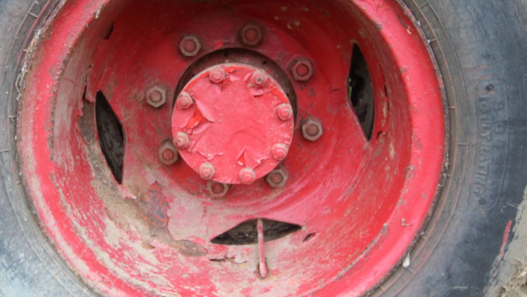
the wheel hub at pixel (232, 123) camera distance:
1.005 meters
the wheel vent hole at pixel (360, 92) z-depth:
1.104 meters
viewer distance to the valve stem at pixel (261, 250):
1.031 meters
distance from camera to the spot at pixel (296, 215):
1.090 meters
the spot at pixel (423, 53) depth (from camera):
0.878 meters
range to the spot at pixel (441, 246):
0.895 meters
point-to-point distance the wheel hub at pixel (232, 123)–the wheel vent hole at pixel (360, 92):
0.224 meters
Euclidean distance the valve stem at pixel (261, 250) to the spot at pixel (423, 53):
0.361 meters
